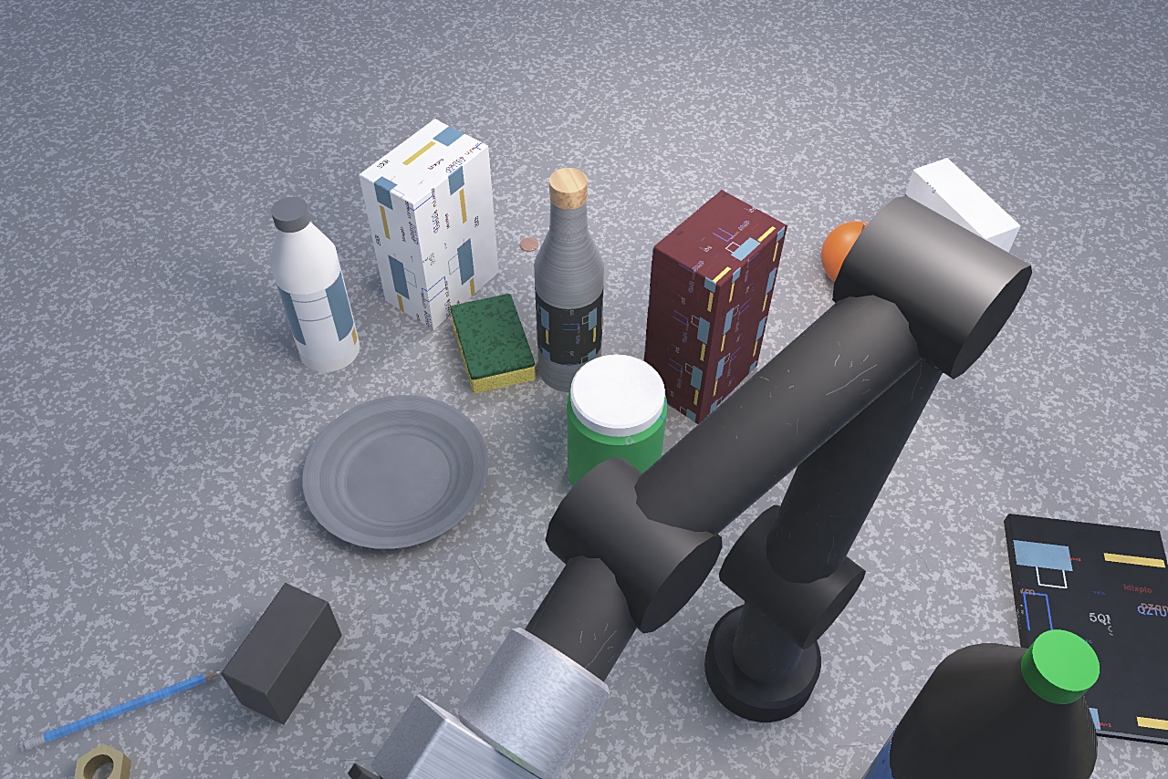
Q: Estimate the sponge located at 493,343's real width, not how big it looks in the image.
A: Measured across, the sponge located at 493,343 comes to 6.2cm.
Q: Farther one, the coin or the bottle located at 568,285?
A: Comparing the bottle located at 568,285 and the coin, the more distant object is the coin.
Q: Give an estimate of the distance between the coin located at 528,244 and the bottle located at 568,285.
A: Measured point to point, the coin located at 528,244 and the bottle located at 568,285 are 24.4cm apart.
